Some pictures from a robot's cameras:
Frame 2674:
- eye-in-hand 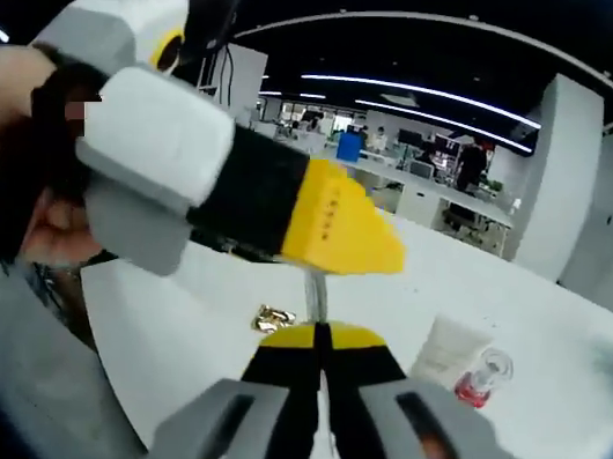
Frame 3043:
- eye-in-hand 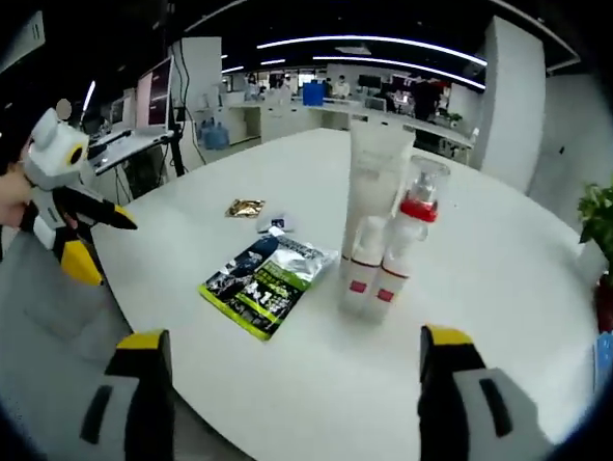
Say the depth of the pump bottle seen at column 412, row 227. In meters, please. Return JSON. {"result_m": 0.16}
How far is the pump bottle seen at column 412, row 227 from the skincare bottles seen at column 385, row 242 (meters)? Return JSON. {"result_m": 0.03}
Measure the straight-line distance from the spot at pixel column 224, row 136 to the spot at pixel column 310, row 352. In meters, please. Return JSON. {"result_m": 3.64}
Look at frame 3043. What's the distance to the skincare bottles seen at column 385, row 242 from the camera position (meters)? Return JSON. {"result_m": 0.17}
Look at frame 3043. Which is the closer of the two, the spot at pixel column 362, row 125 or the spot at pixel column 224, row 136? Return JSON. {"result": "spot at pixel column 362, row 125"}
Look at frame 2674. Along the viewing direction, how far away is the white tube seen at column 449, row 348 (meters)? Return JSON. {"result_m": 0.17}
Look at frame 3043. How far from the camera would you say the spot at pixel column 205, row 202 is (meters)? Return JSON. {"result_m": 0.43}
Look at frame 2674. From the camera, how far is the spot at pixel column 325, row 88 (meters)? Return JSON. {"result_m": 5.06}
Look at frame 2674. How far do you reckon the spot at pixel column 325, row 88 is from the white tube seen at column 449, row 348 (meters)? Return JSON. {"result_m": 5.99}
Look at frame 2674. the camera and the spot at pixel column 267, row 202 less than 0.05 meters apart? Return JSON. {"result": false}
